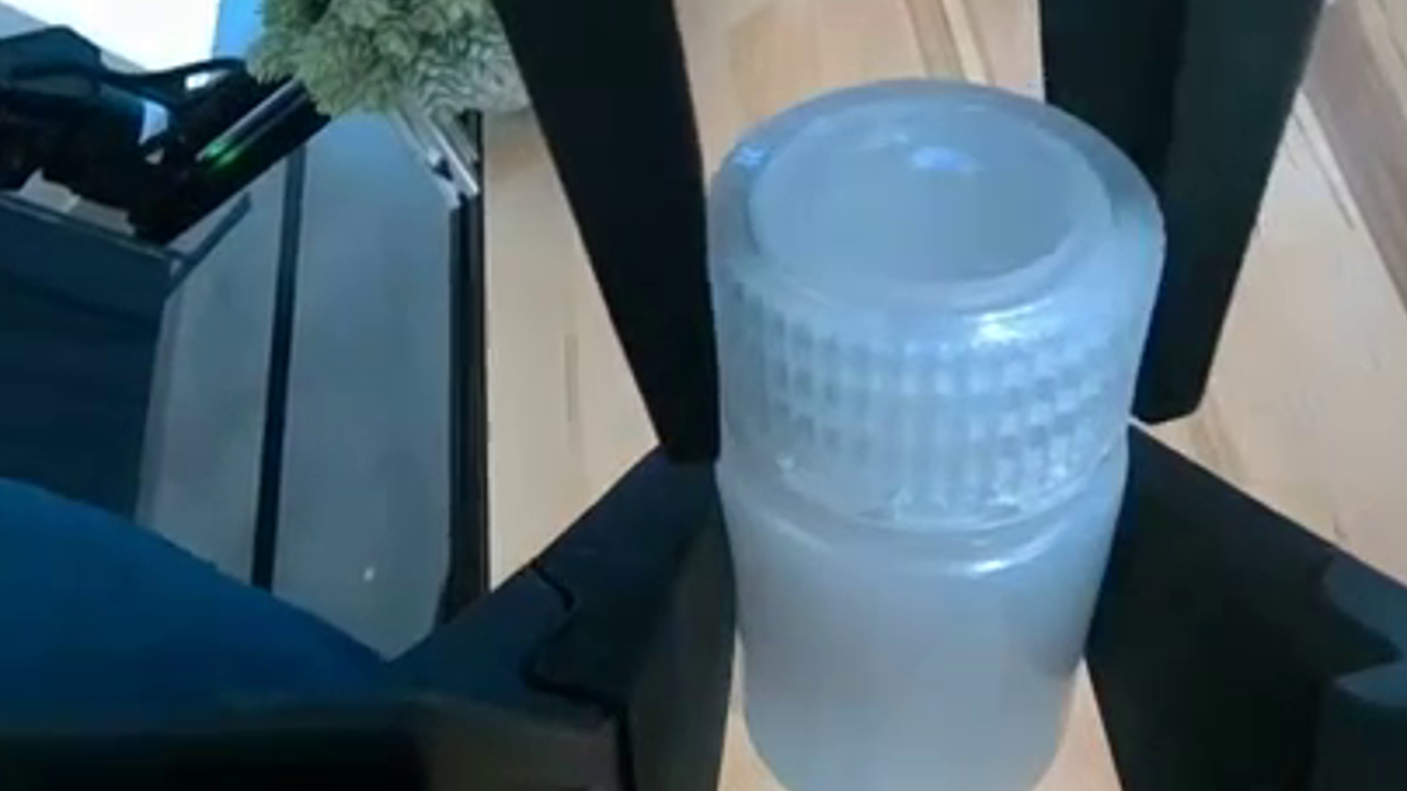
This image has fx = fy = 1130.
camera-to-ribbed white cap at <935, 263> distance: 3.0 in
grip width for the ribbed white cap at <935, 263>: 1.2 in
